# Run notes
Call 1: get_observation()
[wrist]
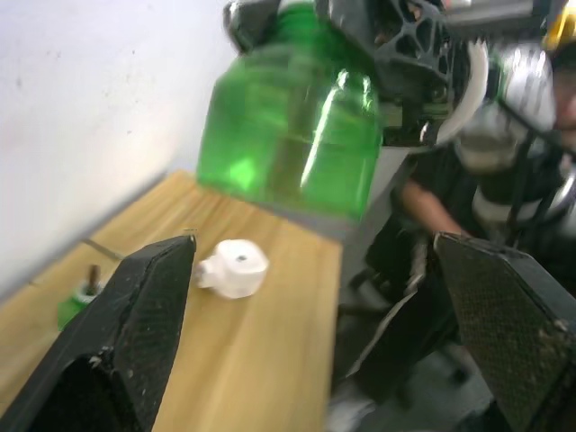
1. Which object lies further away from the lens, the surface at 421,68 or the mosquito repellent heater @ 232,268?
mosquito repellent heater @ 232,268
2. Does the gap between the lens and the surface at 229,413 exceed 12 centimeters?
yep
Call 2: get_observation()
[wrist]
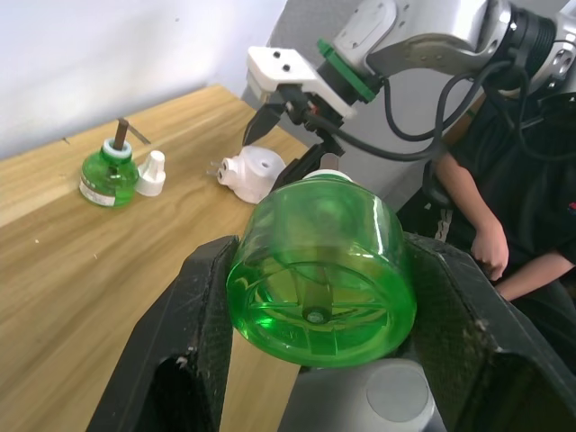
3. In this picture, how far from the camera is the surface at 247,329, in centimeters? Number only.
8.9
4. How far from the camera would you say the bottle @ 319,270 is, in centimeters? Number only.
7.6
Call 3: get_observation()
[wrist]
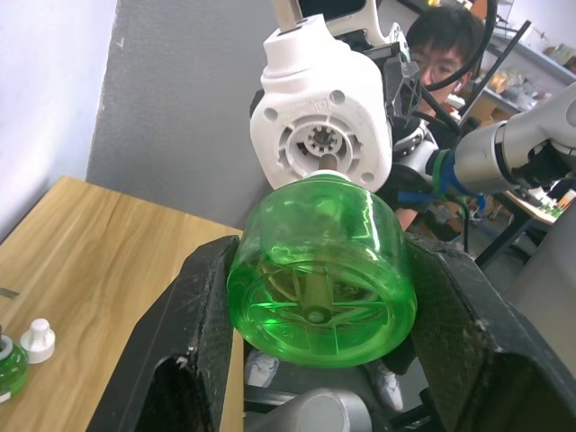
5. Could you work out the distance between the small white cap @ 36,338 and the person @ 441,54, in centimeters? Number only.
92.1
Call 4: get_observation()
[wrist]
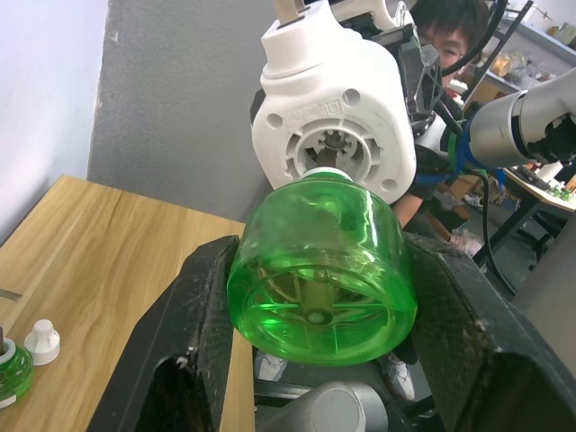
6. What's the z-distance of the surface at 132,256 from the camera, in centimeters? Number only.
44.1
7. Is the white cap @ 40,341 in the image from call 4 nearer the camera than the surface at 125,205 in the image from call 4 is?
yep
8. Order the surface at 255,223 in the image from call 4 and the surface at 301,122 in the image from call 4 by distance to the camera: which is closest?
surface at 255,223 in the image from call 4
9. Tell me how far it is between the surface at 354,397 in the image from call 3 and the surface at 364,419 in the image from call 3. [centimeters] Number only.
2.7
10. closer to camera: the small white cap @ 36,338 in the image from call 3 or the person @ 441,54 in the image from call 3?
small white cap
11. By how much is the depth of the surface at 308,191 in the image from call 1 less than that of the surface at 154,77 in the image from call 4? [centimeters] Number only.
54.5
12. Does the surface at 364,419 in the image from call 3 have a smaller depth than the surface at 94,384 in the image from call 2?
nope
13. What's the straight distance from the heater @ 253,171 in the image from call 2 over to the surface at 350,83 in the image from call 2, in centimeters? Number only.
13.0
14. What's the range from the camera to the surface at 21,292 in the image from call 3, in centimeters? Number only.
35.2
